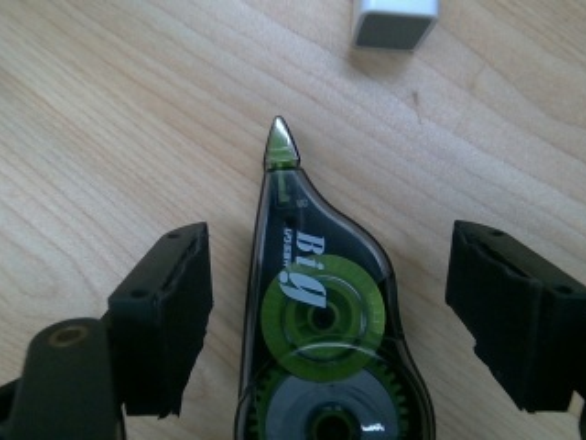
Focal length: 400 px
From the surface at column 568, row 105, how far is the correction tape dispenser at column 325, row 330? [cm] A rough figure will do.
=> 10 centimetres
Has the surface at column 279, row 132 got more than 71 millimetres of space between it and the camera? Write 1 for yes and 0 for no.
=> 1
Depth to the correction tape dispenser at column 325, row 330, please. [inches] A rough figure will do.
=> 4 inches
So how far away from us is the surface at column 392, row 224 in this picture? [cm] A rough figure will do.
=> 11 centimetres
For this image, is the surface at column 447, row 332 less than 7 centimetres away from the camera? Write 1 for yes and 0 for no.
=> 0
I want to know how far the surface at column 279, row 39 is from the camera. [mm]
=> 117 millimetres
